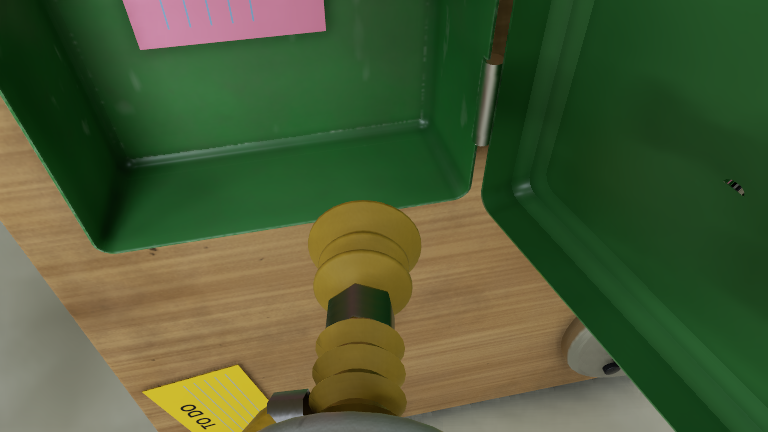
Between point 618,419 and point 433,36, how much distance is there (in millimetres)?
511

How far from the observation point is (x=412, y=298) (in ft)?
1.369

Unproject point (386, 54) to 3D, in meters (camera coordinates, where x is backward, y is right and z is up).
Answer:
(-0.257, 0.001, 0.074)

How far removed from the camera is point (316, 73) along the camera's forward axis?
0.257 metres

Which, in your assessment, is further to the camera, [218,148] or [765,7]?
[218,148]

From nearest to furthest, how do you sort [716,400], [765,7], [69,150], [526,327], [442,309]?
[765,7] < [716,400] < [69,150] < [442,309] < [526,327]

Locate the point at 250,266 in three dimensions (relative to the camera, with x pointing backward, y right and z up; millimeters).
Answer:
(-353, -83, -32)

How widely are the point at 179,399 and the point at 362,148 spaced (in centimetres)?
28.9

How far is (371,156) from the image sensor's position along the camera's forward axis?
279 mm

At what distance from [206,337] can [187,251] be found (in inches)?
3.73

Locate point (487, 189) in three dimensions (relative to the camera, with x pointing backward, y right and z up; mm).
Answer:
(-258, 47, 12)

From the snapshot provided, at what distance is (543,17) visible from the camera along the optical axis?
20.1cm

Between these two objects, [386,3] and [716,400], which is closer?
[716,400]

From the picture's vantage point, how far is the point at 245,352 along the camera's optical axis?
424mm

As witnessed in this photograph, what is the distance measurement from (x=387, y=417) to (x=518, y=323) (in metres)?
0.430

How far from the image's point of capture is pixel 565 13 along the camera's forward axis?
201mm

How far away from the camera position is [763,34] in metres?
0.145

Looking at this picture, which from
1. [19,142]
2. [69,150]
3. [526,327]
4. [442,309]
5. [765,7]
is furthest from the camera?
[526,327]

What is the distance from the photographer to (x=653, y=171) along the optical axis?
195mm

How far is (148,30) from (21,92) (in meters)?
0.054

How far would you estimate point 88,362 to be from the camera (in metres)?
0.644

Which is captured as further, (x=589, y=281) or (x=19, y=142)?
(x=19, y=142)

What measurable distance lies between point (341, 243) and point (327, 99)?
16.8 cm
